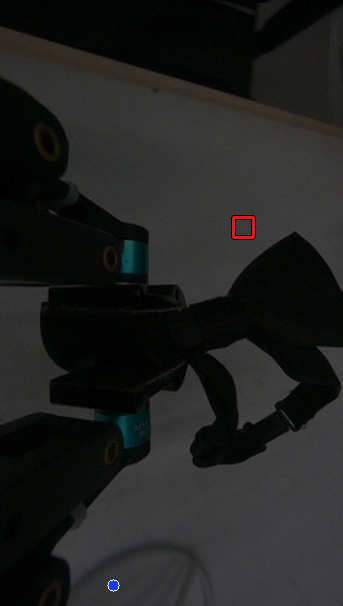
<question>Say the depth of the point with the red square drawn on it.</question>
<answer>23.8 centimeters</answer>
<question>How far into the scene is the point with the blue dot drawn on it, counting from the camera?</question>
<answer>20.3 centimeters</answer>
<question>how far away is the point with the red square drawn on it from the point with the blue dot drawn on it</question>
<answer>26.3 centimeters</answer>
